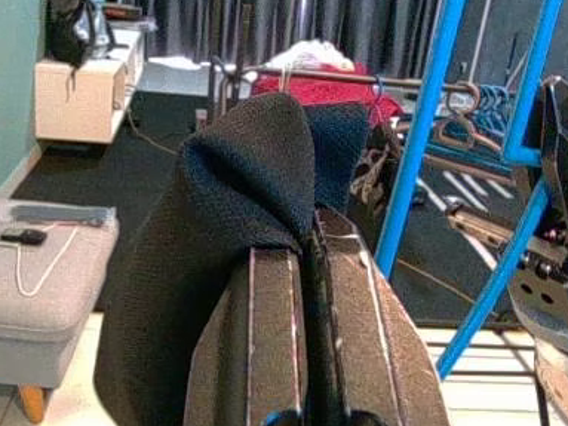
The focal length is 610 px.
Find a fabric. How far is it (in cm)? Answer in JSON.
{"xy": [251, 178], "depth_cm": 9.8}
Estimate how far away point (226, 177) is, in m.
0.102
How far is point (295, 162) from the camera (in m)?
0.101
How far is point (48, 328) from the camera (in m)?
1.091
